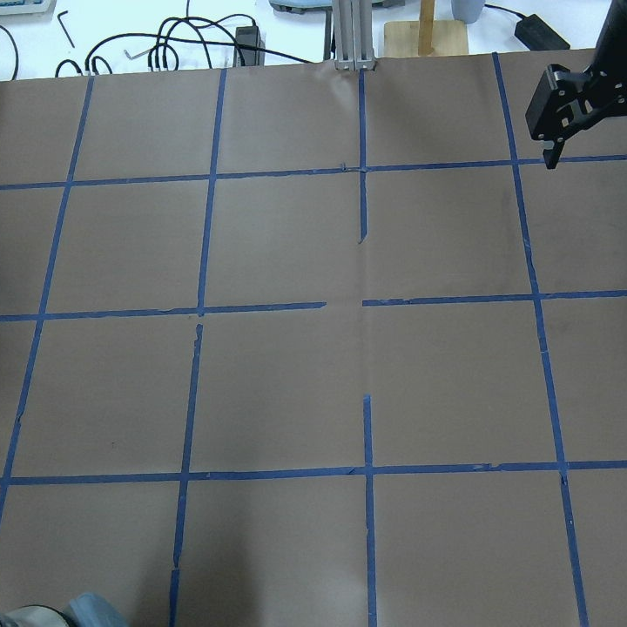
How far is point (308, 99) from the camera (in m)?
1.047
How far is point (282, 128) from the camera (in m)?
1.031
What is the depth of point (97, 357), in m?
0.873
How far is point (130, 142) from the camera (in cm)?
103.5
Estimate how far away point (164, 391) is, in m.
0.848
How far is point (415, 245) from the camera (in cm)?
91.9
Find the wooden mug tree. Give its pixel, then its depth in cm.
(425, 36), 114.4 cm
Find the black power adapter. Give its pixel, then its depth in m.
(532, 31), 1.162 m
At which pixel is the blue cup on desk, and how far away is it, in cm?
(466, 11), 117.9 cm
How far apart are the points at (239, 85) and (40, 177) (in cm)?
37.0
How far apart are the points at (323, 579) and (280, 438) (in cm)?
18.2
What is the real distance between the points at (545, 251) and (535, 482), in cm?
33.8
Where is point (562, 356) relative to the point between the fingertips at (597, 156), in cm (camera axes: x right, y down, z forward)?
5.7, 20.7, 26.3
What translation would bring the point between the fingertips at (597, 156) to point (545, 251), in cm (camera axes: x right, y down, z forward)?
5.6, 5.5, 33.1
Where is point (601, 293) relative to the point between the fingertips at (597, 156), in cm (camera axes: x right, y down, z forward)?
12.5, 11.9, 29.8
